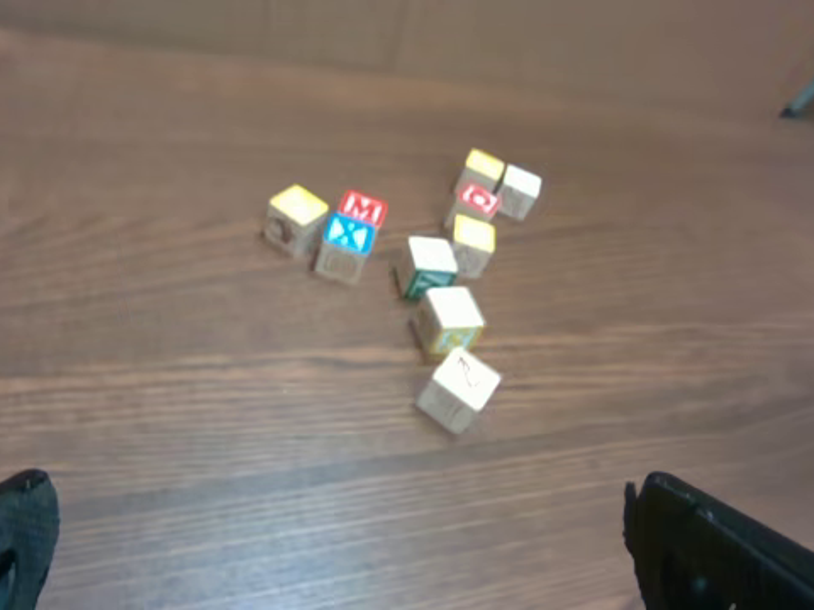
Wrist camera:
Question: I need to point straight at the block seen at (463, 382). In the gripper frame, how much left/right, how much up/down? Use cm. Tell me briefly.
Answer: Go 6.9 cm to the right and 9.6 cm down.

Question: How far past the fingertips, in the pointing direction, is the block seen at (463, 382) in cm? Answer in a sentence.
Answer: For the fingertips to be even with the block seen at (463, 382), the arm must advance 18.0 cm.

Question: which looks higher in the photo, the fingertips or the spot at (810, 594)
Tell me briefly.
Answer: The fingertips are higher in the photo.

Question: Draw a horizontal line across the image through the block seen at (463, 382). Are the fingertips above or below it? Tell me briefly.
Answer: In the image, the fingertips are below the block seen at (463, 382).

